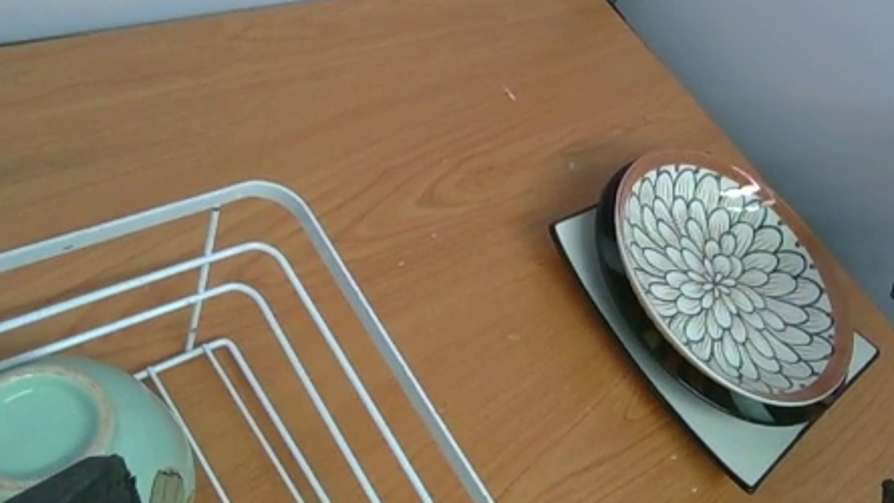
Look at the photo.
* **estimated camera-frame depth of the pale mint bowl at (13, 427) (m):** 0.292
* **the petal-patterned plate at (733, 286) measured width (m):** 0.204
